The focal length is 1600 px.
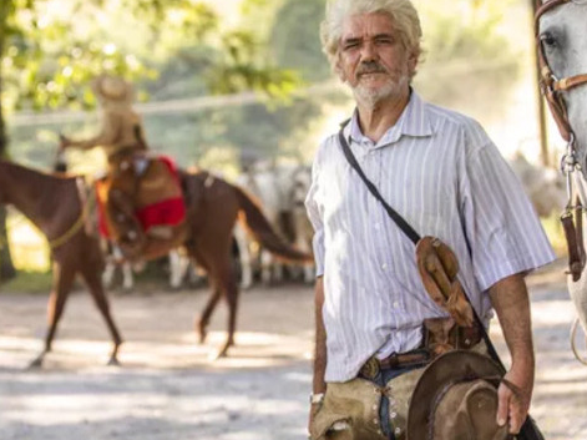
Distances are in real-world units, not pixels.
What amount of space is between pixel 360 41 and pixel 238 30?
2239 centimetres

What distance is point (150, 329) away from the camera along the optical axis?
1948 cm

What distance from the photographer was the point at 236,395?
520 inches

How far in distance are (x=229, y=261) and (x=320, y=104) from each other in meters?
55.8

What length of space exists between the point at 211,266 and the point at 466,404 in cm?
1315

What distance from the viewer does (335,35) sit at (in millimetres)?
4226

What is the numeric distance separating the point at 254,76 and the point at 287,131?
47.9 meters

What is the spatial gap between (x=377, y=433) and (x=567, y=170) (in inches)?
48.1

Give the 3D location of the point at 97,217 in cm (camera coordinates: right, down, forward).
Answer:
(-199, -3, 1630)

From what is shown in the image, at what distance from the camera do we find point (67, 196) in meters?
16.5

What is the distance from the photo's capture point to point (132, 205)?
16.3 metres

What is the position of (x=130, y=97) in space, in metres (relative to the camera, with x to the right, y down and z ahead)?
(-1.66, -1.24, 16.27)

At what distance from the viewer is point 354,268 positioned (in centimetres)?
415

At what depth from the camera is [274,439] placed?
10.9 m

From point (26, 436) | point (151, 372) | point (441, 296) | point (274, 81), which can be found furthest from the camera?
point (274, 81)

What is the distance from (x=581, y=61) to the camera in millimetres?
4387

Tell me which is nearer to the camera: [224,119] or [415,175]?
[415,175]

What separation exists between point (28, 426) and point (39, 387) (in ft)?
7.51

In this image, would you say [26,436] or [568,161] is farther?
[26,436]

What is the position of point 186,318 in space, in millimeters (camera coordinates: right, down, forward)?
(-1389, 1275, 20755)

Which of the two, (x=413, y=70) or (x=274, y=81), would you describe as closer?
(x=413, y=70)

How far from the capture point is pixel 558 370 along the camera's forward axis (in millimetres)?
12954

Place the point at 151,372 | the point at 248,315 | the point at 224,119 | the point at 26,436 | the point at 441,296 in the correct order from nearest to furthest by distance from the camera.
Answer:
the point at 441,296 → the point at 26,436 → the point at 151,372 → the point at 248,315 → the point at 224,119
